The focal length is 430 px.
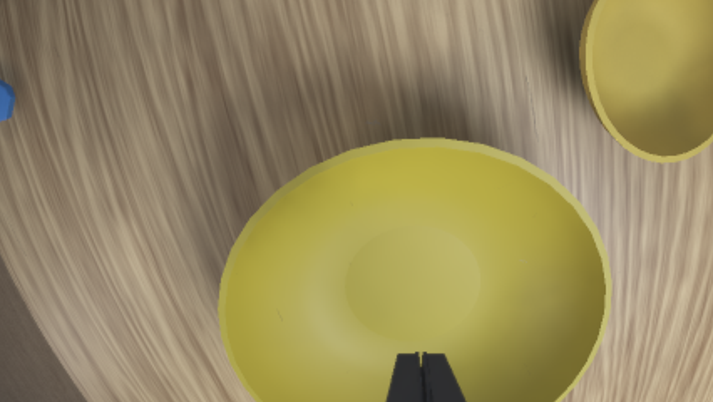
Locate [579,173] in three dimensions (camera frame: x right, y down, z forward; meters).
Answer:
(0.106, -0.015, 0.184)

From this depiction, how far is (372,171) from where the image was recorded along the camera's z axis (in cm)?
16.7

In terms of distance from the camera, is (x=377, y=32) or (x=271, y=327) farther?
(x=271, y=327)

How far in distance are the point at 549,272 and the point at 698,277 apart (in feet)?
0.402

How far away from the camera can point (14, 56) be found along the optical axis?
0.568 feet

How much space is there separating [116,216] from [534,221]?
0.206 m

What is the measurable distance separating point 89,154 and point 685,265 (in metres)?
0.337

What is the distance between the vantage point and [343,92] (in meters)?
0.178

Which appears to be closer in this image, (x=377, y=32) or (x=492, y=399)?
(x=377, y=32)

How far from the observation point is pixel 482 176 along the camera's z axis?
0.542 feet

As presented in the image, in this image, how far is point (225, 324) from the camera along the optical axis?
16.5 cm

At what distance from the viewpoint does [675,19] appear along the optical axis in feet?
0.482

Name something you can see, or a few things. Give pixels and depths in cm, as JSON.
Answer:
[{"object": "bowl", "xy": [660, 61], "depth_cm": 15.8}]

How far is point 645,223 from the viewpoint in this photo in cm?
19.1

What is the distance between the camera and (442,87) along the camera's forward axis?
6.89 inches

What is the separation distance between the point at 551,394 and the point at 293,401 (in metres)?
0.129

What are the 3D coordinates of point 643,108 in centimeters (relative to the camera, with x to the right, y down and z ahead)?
(13.3, -4.7, 16.6)
